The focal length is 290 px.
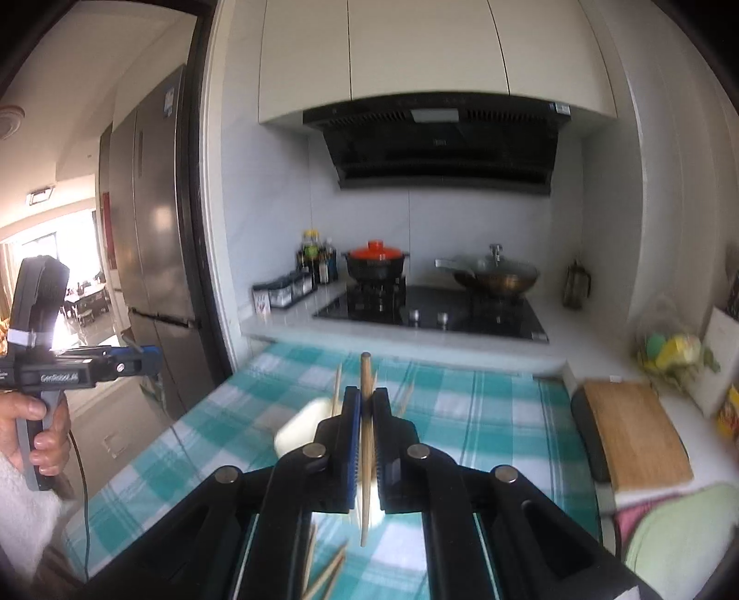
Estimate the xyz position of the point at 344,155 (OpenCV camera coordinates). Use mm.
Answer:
(-81, -651, 998)

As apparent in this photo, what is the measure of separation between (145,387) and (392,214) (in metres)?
2.147

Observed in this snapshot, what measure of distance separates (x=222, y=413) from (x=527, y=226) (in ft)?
4.101

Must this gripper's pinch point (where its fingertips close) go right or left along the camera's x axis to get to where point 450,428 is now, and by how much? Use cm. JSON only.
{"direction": "right", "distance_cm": 17.0}

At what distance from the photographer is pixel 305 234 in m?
1.253

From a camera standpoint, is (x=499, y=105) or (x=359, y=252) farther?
(x=359, y=252)

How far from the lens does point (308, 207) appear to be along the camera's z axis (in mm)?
1278

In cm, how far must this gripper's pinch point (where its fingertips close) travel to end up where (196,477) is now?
48.5

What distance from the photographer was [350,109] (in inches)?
29.09

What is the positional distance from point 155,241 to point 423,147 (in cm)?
111.5

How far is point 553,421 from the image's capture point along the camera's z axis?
489 mm

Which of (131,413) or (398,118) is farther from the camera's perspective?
(131,413)

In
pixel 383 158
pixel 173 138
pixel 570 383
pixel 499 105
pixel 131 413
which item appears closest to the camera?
pixel 570 383

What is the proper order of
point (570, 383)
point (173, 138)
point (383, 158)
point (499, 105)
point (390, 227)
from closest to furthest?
1. point (570, 383)
2. point (499, 105)
3. point (173, 138)
4. point (383, 158)
5. point (390, 227)

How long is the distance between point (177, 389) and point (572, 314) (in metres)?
1.859

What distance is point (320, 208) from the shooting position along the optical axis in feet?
4.214

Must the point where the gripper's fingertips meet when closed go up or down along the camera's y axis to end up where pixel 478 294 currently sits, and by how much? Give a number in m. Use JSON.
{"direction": "up", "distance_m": 0.116}

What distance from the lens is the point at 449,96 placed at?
0.630 meters

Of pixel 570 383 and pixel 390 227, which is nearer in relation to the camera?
pixel 570 383

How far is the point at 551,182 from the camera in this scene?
0.892 metres

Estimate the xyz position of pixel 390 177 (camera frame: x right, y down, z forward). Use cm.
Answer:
(10.4, -56.9, 104.3)

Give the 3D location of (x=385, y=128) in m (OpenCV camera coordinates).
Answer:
(0.076, -0.697, 0.869)

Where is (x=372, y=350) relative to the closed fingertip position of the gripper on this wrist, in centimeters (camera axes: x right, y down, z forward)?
(2.0, 5.1, 66.0)

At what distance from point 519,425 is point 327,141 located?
1.128 metres

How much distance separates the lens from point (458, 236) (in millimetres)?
1128

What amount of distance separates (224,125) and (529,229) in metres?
1.217

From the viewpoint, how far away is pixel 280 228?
109.9cm
